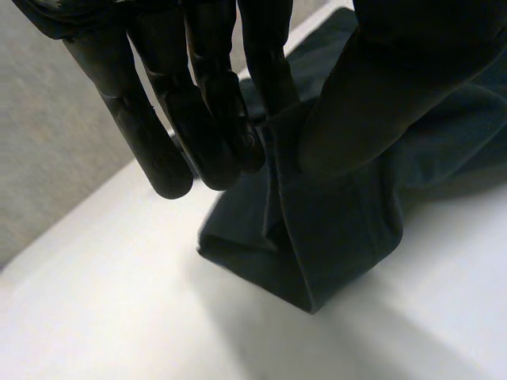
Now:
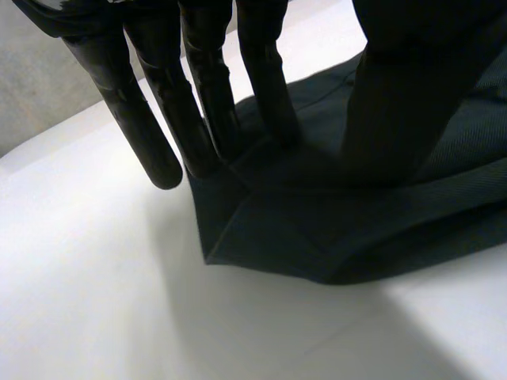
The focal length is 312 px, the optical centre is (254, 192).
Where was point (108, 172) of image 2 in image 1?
[95, 270]
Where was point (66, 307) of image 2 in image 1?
[85, 365]
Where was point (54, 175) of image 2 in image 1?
[52, 281]
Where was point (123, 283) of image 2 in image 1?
[117, 340]
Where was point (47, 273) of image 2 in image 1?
[67, 350]
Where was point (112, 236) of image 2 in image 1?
[106, 314]
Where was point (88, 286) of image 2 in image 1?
[96, 348]
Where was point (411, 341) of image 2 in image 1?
[249, 324]
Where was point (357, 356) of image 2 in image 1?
[228, 338]
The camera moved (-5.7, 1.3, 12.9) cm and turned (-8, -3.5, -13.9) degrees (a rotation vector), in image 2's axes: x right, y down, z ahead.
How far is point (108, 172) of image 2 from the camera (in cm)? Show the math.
Same point in image 1: (95, 270)
Lens distortion: small
With the camera's turn undone = (95, 270) rotated by (8, 3.5, 13.9) degrees = (112, 188)
Disparity in y = 188 - 172 = 16 px
Pixels from centre = 188 - 192 = -4 px
Depth = (focal length × move down - pixels from centre × move ahead) / disparity = (312 × 1.3 - (-4) × 12.9) / 16 = (405.6 - (-51.6)) / 16 = 457.2 / 16 = 28.6 cm
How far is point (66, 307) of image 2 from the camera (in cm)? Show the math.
Same point in image 1: (85, 365)
Lens distortion: small
With the camera's turn undone = (85, 365) rotated by (8, 3.5, 13.9) degrees = (89, 269)
Disparity in y = 269 - 307 = -38 px
Pixels from centre = 269 - 192 = 77 px
Depth = (focal length × move down - pixels from centre × move ahead) / disparity = (312 × 1.3 - 77 × 12.9) / (-38) = (405.6 - 993.3) / (-38) = -587.7 / (-38) = 15.5 cm
